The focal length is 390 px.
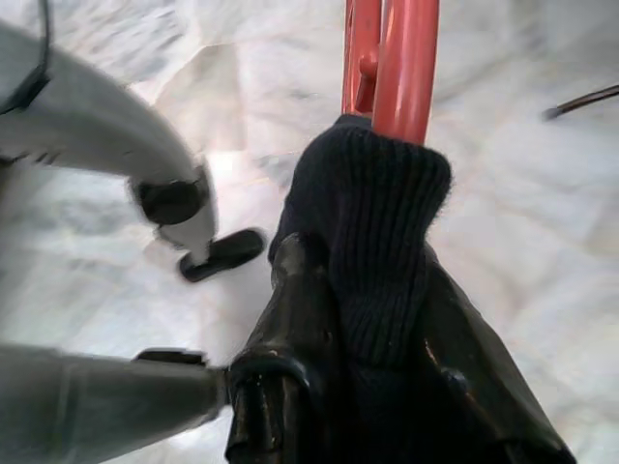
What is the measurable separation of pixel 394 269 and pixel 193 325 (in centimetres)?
77.5

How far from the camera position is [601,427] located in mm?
689

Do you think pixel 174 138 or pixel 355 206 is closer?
pixel 355 206

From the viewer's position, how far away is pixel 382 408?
0.06 metres

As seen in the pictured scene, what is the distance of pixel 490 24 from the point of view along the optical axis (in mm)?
987

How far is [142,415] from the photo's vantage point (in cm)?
32.5

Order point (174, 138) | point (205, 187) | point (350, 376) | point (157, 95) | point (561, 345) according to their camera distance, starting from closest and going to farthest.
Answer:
point (350, 376) → point (174, 138) → point (205, 187) → point (561, 345) → point (157, 95)

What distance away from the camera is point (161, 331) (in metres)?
0.78

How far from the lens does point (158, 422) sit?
1.119 ft

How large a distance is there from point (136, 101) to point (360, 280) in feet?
1.20

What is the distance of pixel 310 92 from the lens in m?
0.96

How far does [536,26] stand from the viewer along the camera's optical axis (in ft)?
3.20

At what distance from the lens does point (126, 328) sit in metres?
0.79

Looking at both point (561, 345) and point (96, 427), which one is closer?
point (96, 427)

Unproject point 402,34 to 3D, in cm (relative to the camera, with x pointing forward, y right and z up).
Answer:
(6.6, 1.6, 3.3)

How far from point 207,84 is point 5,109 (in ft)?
2.50

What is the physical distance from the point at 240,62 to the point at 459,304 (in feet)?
3.42

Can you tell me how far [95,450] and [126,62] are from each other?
0.98m

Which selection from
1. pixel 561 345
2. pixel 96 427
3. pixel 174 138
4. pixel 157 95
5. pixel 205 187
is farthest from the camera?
pixel 157 95

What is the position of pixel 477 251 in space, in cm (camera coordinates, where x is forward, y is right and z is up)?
(81.5, 35.0, -5.5)

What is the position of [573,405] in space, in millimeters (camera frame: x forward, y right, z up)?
(701, 475, -326)
